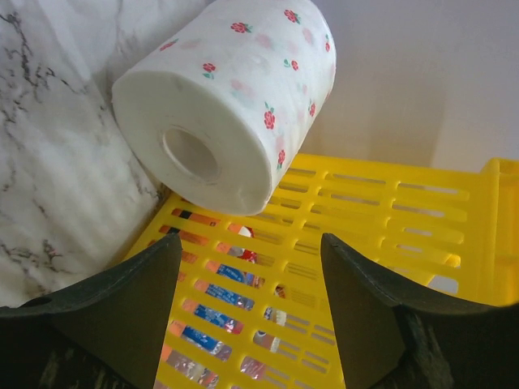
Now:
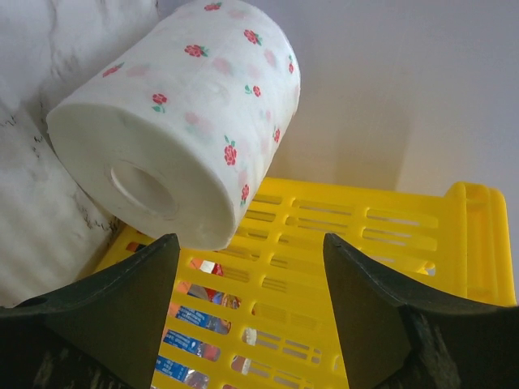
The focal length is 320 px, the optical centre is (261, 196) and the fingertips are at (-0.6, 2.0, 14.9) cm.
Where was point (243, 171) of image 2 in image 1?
[280, 136]
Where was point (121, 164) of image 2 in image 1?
[172, 129]
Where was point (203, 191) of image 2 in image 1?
[244, 152]
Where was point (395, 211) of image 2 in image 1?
[427, 186]
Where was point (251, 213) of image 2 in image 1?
[285, 185]
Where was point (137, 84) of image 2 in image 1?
[190, 55]
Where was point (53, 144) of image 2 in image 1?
[115, 113]
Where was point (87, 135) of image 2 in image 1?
[145, 102]
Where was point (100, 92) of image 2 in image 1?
[158, 62]
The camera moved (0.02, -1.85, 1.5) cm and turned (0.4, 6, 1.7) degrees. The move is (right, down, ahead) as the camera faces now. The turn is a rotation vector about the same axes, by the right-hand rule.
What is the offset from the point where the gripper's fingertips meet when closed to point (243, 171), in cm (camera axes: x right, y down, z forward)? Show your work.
Match in image 1: (280, 136)
Lens distortion: small
Corrected for the turn = (280, 136) rotated by (-0.4, -6, -1.7) degrees = (245, 138)
Disparity in y = 138 - 171 = -33 px
Pixels from centre = 138 - 196 = -58 px
Depth = (focal length · move down - pixels from centre · move ahead) / disparity = (320 · (-1.85) - (-58) · 1.5) / (-33) = (-592 - (-87)) / (-33) = -505 / (-33) = 15.3 cm
Right of the camera = (x - centre x) · depth / focal length = (243 - 261) · 15.3 / 320 = -0.9 cm
Down from the camera = (y - centre y) · depth / focal length = (171 - 196) · 15.3 / 320 = -1.2 cm
From the fingertips = (right, down, depth) - fingertips = (-0.9, -1.2, 15.3) - (-0.6, 2.0, 14.9) = (-0.3, -3.2, 0.4) cm
Is that point where the fingertips would close? no
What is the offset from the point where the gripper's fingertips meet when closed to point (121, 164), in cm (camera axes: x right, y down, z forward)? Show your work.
Match in image 1: (172, 129)
Lens distortion: small
Corrected for the turn = (172, 129) rotated by (-0.4, -6, -1.7) degrees = (133, 132)
Disparity in y = 132 - 164 = -32 px
Pixels from centre = 132 - 196 = -64 px
Depth = (focal length · move down - pixels from centre · move ahead) / disparity = (320 · (-1.85) - (-64) · 1.5) / (-32) = (-592 - (-96)) / (-32) = -496 / (-32) = 15.5 cm
Right of the camera = (x - centre x) · depth / focal length = (121 - 261) · 15.5 / 320 = -6.8 cm
Down from the camera = (y - centre y) · depth / focal length = (164 - 196) · 15.5 / 320 = -1.6 cm
From the fingertips = (right, down, depth) - fingertips = (-6.8, -1.6, 15.5) - (-0.6, 2.0, 14.9) = (-6.2, -3.6, 0.6) cm
Is that point where the fingertips would close? no
